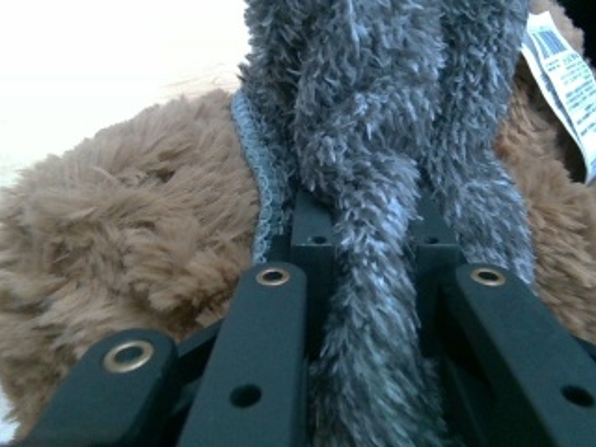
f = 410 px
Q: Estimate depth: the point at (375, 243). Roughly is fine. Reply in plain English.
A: Around 0.08 m.
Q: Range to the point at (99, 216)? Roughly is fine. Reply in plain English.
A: It's about 0.10 m away.
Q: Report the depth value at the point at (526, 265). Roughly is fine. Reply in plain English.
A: The depth is 0.10 m.
